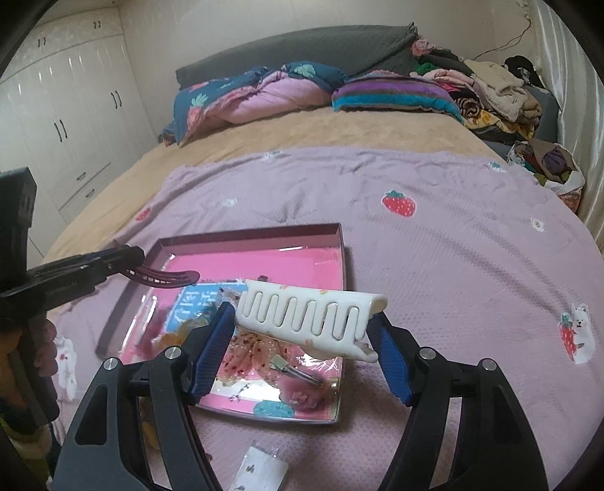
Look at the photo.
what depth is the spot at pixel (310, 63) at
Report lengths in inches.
Roughly 36.5 inches from the viewpoint.
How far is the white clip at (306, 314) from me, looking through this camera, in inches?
Estimated at 3.8 inches.
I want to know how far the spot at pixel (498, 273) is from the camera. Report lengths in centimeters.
About 21.0 centimeters.
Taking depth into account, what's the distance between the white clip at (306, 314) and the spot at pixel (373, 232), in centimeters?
Roughly 24.0 centimeters.
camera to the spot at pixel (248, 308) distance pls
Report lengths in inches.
I'd say 4.3 inches.
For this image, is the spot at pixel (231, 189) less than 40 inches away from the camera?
yes
